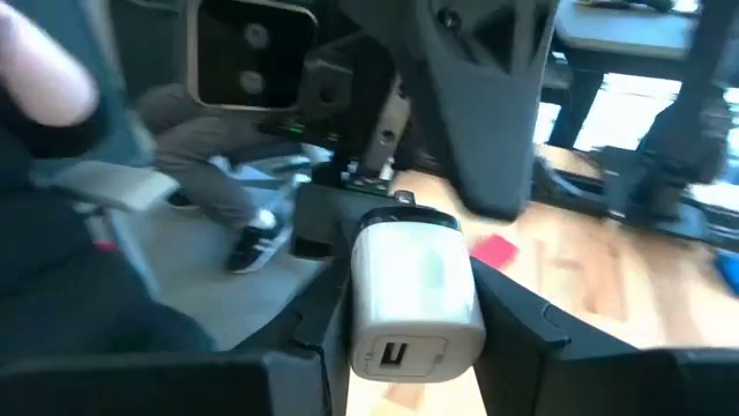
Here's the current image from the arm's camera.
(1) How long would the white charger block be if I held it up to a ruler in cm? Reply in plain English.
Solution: The physical length of the white charger block comes to roughly 4.3 centimetres.
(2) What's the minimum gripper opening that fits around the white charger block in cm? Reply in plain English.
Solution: In reality, the white charger block is 2.8 centimetres wide.
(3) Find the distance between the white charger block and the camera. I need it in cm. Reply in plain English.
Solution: The camera is separated from the white charger block by 8.0 centimetres.
